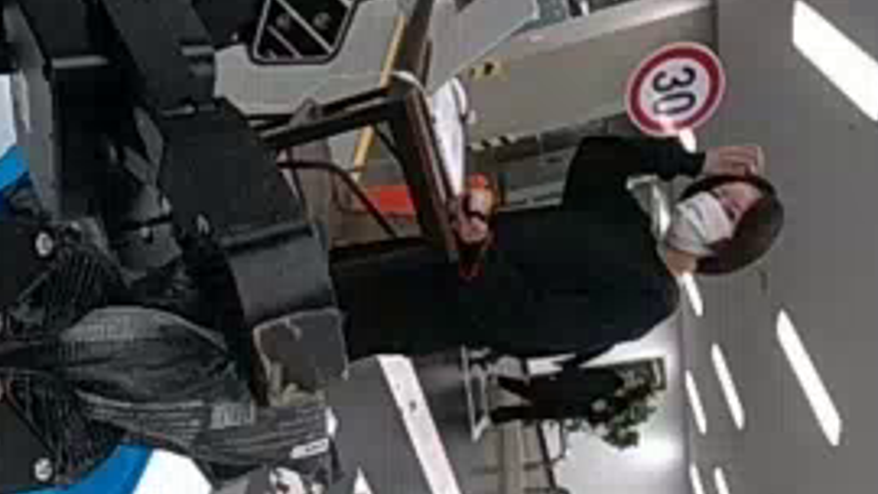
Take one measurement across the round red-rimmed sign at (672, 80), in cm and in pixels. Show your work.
True size ≈ 39.8 cm
Edges: (663, 51), (688, 128)
Apparent size = sqrt((688 - 663)^2 + (128 - 51)^2) = 81 px
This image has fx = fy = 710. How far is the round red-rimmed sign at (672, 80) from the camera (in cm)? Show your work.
Depth = focal length * true size / apparent size = 710 * 39.8 / 81 = 348.9 cm
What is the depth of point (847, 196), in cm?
434.7
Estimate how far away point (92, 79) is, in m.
0.214
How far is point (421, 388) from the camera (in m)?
5.186
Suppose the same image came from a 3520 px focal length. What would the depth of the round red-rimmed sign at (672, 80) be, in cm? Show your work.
Depth = focal length * true size / apparent size = 3520 * 39.8 / 81 = 1729.6 cm
